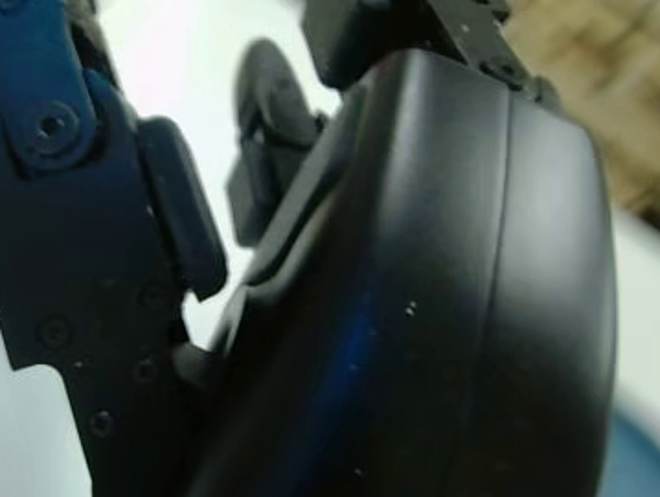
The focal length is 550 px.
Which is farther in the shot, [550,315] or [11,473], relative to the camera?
[11,473]

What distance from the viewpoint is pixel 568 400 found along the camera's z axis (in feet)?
0.201

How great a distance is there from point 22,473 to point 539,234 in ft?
0.516

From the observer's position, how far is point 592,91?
2879 mm

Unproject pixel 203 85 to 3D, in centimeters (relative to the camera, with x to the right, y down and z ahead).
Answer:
(-9.1, -11.8, 38.5)

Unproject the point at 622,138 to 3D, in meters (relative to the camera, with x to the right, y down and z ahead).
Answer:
(1.408, -0.550, 2.971)

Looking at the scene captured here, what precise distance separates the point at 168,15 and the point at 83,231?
424mm

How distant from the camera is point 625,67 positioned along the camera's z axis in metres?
2.781

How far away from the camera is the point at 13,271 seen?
60mm

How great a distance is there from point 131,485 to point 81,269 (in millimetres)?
26

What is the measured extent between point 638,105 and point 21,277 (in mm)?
3241

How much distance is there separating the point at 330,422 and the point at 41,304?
0.036 m

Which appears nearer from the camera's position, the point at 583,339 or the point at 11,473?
the point at 583,339

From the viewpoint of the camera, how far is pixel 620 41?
2730 mm

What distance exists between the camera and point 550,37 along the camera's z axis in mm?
2787

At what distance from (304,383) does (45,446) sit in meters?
0.148

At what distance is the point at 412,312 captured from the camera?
0.187ft

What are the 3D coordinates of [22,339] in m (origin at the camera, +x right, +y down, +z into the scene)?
(-0.036, 0.011, 0.062)

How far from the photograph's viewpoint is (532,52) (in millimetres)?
2840

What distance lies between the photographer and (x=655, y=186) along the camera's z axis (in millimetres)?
3057
